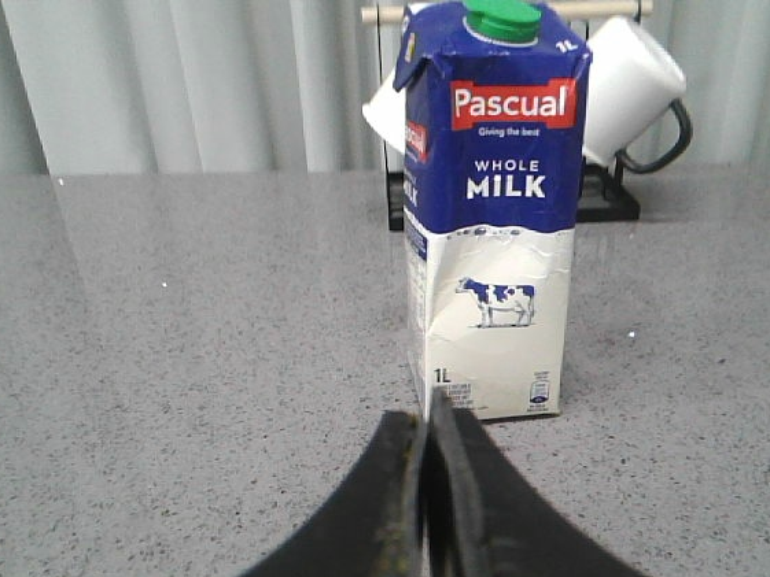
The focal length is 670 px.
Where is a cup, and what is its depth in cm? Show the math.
Position in the image: (637, 82)
Edge pixels: (636, 172), (643, 28)
Span in the image = √((643 − 636)² + (172 − 28)²) = 144 px
Physical span ≈ 10.9 cm
Distance from the camera = focal length × physical span ÷ span in the image = 670 × 10.9 ÷ 144 = 50.7 cm
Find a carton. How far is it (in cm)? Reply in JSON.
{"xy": [492, 74], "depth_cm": 27.8}
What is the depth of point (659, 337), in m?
0.432
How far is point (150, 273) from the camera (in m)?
0.527
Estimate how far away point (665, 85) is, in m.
0.511
